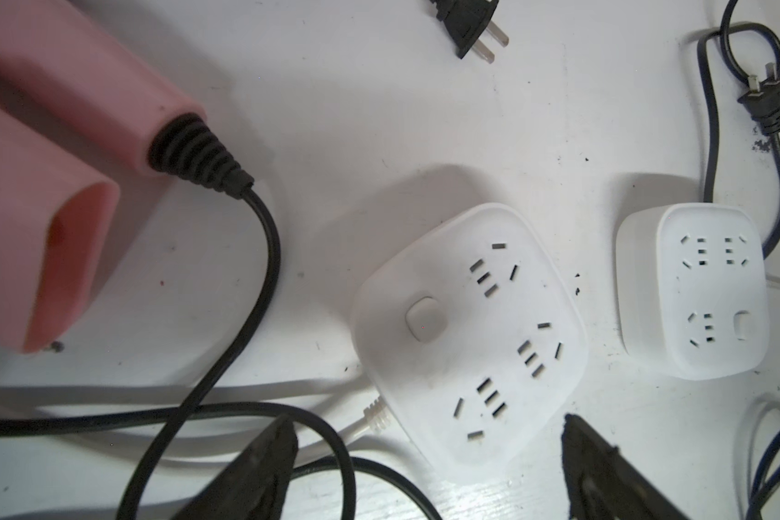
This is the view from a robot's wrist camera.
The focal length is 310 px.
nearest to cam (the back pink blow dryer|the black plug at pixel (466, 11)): the back pink blow dryer
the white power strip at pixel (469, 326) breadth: 9.6 centimeters
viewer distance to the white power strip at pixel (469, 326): 13.5 centimeters
